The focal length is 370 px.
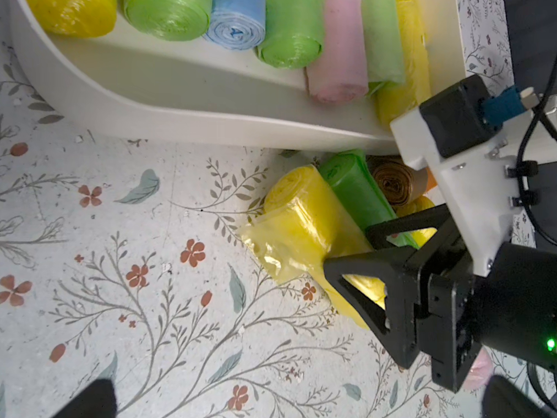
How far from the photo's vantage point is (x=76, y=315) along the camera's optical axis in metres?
0.201

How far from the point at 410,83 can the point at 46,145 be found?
298mm

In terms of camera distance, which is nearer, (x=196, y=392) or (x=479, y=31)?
(x=196, y=392)

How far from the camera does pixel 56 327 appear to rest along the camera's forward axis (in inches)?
7.69

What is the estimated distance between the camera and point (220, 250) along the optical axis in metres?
0.255

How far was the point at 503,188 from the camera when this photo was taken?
0.182m

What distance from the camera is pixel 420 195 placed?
0.351m

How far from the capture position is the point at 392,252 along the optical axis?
0.663 ft

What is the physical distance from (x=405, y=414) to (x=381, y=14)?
1.153ft

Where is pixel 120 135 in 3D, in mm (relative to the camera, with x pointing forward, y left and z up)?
(203, 85, 38)

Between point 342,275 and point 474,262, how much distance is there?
86mm

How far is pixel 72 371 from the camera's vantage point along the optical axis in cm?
19.8

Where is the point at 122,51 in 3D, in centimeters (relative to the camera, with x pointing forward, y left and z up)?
(22.2, 9.3, 8.9)

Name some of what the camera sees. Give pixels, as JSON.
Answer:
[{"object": "cream storage box", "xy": [197, 102]}]

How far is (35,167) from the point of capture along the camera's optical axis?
19.4cm

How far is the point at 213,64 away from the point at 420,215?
0.176 meters

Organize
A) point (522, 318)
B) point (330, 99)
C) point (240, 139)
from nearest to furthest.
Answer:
1. point (522, 318)
2. point (240, 139)
3. point (330, 99)

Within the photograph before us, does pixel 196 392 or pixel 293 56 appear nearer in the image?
pixel 196 392
